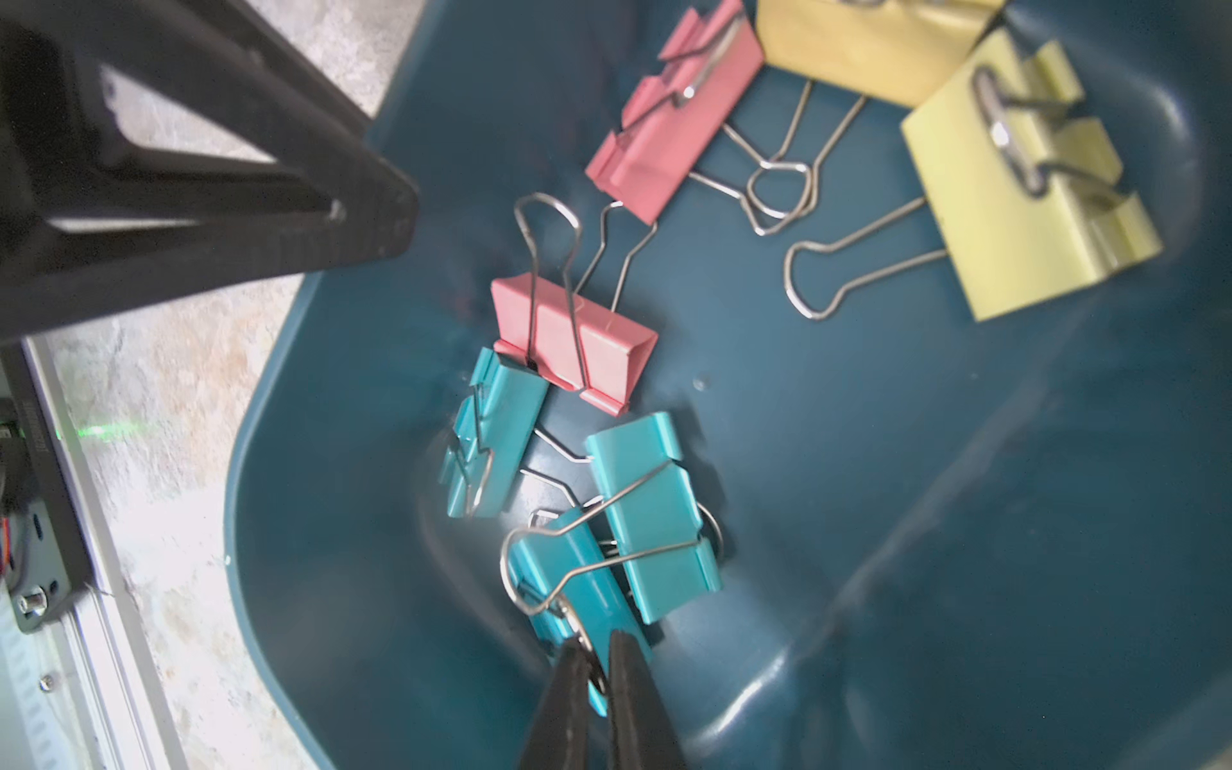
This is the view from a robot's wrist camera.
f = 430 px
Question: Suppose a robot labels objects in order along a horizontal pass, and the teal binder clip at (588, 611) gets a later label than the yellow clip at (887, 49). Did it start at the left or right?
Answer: right

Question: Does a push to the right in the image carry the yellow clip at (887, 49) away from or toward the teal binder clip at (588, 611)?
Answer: away from

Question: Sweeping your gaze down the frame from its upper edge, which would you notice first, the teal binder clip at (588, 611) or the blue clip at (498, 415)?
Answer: the blue clip

